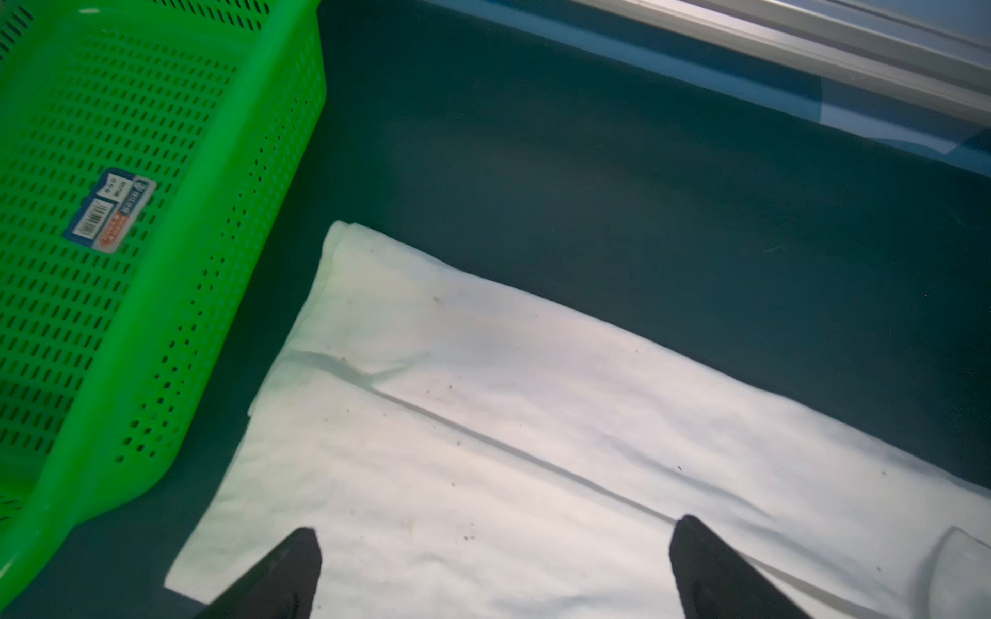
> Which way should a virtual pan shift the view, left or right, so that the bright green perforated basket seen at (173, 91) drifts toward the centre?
left
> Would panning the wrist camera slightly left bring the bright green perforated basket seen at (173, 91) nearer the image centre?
yes
